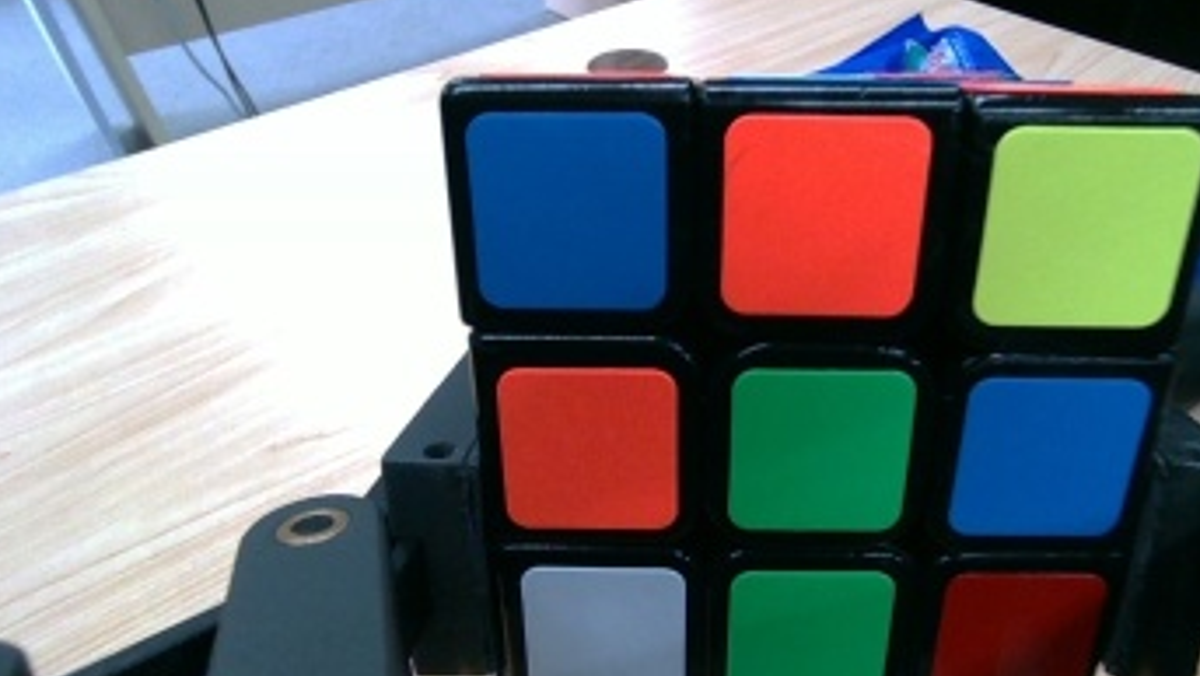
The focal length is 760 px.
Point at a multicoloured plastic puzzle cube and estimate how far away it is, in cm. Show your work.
Location: (820, 404)
Endpoints: (477, 392), (1166, 392)
Size in the image = 1166 - 477 = 689 px
Actual size: about 6.2 cm
Depth = focal length * actual size / size in the image = 760 * 6.2 / 689 = 6.8 cm
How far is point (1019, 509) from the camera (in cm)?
7.1
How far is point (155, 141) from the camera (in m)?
1.393
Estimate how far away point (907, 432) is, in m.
0.069
